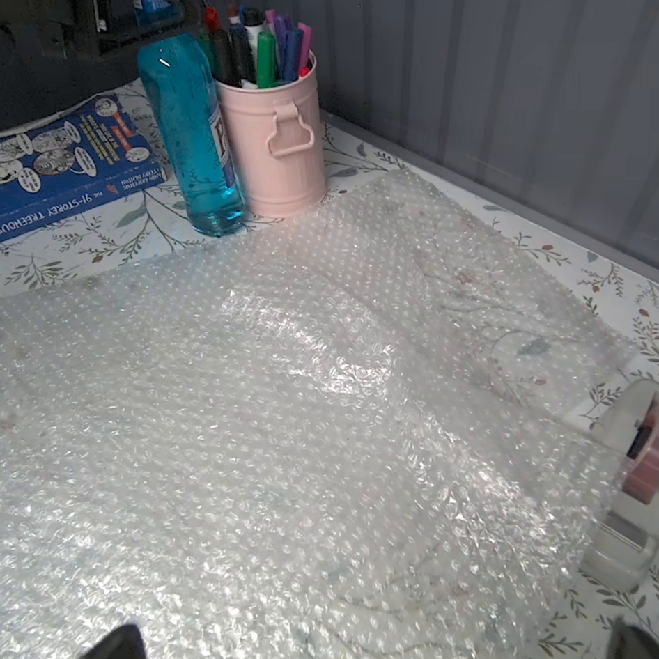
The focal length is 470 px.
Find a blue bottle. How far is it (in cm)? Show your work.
Position in the image: (173, 65)
Endpoints: (165, 146), (224, 126)
Size in pixels = sqrt((224 - 165)**2 + (146 - 126)**2) = 62 px
Real size ~ 4.9 cm
Distance from the camera = focal length * real size / size in pixels = 470 * 4.9 / 62 = 37.1 cm
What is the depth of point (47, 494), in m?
0.307
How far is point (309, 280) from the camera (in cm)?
42.2
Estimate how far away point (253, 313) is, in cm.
39.7
